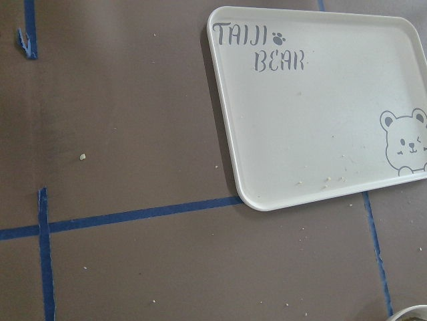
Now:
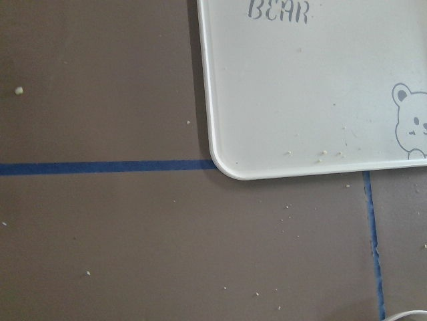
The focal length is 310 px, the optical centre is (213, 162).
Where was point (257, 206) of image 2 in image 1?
[279, 230]
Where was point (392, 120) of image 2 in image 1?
[382, 143]
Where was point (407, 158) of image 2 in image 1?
[398, 175]
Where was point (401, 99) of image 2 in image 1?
[388, 125]
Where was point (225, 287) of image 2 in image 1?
[260, 302]
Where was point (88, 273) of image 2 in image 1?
[154, 301]
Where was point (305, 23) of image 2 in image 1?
[302, 69]
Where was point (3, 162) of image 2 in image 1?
[76, 217]
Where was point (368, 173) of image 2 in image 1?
[367, 192]
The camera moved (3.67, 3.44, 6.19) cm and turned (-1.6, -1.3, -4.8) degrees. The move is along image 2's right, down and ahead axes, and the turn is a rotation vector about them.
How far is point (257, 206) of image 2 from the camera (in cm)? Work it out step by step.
In image 1: (279, 230)
Lens distortion: small
With the camera's turn undone = (279, 230) rotated by (1.6, 1.3, 4.8) degrees = (280, 227)
Parallax in x = 280 − 257 = 23 px
Pixels from centre = 280 − 213 = 67 px
Depth = (focal length × move right − pixels from centre × move ahead) / parallax = (310 × 3.67 − 67 × 6.19) / 23 = (1137.7 − 414.73) / 23 = 722.97 / 23 = 31.4 cm
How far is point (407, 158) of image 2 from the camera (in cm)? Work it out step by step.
In image 1: (398, 175)
Lens distortion: small
With the camera's turn undone = (398, 175) rotated by (1.6, 1.3, 4.8) degrees = (406, 182)
Parallax in y = 182 − 158 = 24 px
Pixels from centre = 182 − 162 = 20 px
Depth = (focal length × move down − pixels from centre × move ahead) / parallax = (310 × 3.44 − 20 × 6.19) / 24 = (1066.4 − 123.8) / 24 = 942.6 / 24 = 39.3 cm
